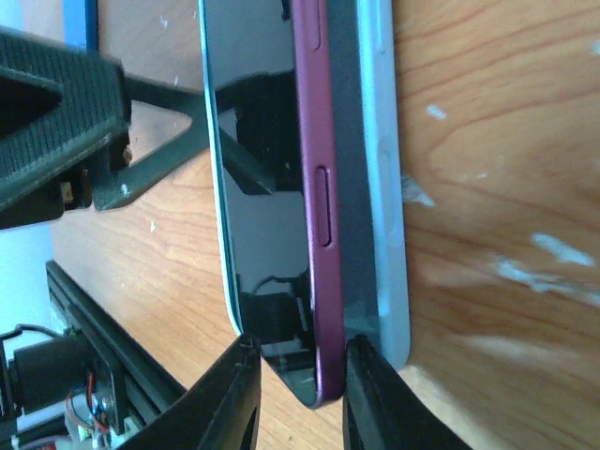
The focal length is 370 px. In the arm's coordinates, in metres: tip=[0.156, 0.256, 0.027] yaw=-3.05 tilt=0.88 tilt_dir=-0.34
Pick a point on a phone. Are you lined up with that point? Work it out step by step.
Phone: pixel (265, 47)
Where the gripper would land if lowered straight down: (305, 348)
Error right in the picture ≈ -0.019 m
Error up in the picture ≈ 0.079 m
Picture right, in the arm's axes = (cos(yaw), sin(yaw)) = (cos(-3.05), sin(-3.05)) = (-0.996, -0.091)
Picture up, in the arm's axes = (-sin(yaw), cos(yaw)) = (0.091, -0.996)
Move = error right × picture right + error up × picture up = -0.019 × (-0.996, -0.091) + 0.079 × (0.091, -0.996) = (0.026, -0.077) m
Goal = tip + move = (0.156, 0.256) + (0.026, -0.077) = (0.182, 0.179) m
Length of the move = √(0.026² + (-0.077)²) = 0.081 m
Lined up (within 0.02 m)? 0.081 ≥ 0.02, so no
